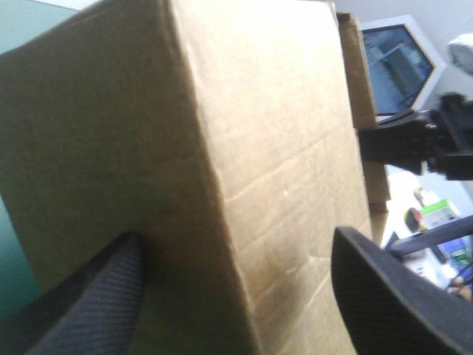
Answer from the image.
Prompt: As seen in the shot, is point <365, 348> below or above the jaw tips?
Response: below

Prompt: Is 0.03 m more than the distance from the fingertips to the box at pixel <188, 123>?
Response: no

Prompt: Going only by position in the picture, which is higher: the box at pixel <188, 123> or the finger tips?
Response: the box at pixel <188, 123>

